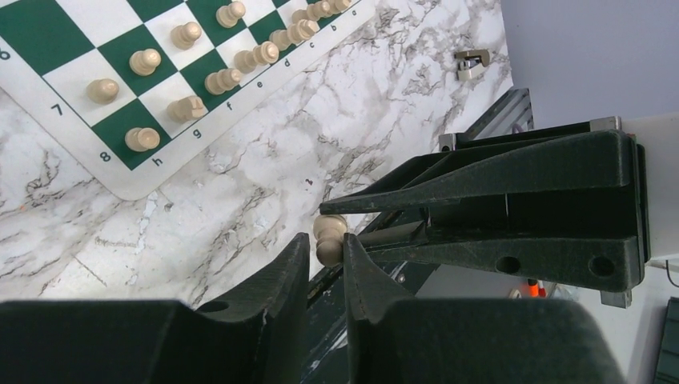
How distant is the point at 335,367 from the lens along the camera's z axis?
401 millimetres

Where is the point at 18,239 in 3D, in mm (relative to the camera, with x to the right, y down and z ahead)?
(-199, 27, 210)

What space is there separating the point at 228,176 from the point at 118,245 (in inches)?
3.79

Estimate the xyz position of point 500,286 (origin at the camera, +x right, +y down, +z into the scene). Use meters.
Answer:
(0.317, 0.183, 0.694)

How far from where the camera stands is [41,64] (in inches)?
8.26

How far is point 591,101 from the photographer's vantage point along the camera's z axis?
64.5 centimetres

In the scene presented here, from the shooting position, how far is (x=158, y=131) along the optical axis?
0.26 meters

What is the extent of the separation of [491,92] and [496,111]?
38 millimetres

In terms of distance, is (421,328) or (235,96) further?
(235,96)

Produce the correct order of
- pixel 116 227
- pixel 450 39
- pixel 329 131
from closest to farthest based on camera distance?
pixel 116 227
pixel 329 131
pixel 450 39

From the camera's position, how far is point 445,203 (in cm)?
19.0

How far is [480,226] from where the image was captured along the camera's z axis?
178 millimetres

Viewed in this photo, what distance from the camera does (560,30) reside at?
61.1cm

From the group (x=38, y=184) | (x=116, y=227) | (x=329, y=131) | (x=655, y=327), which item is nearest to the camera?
(x=38, y=184)

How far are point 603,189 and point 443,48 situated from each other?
42.2 cm

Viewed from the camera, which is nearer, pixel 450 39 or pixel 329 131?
pixel 329 131

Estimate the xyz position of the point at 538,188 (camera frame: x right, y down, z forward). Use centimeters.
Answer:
(8.0, -0.3, 14.1)

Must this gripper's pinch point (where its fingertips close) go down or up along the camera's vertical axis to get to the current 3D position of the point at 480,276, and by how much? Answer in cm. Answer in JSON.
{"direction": "down", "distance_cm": 12.8}

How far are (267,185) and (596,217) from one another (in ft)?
0.84

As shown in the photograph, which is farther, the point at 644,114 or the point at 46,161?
the point at 644,114

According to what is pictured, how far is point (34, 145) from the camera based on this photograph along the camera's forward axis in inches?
8.33

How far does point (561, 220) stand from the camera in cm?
15.1

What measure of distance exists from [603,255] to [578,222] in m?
0.02

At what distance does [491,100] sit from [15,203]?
645 millimetres

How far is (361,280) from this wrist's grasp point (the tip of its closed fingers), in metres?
0.06

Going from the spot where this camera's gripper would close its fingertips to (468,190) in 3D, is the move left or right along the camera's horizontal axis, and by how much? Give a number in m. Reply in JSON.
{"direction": "right", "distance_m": 0.061}

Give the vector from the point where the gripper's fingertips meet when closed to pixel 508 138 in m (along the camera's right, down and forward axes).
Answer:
(0.094, -0.049, 0.031)
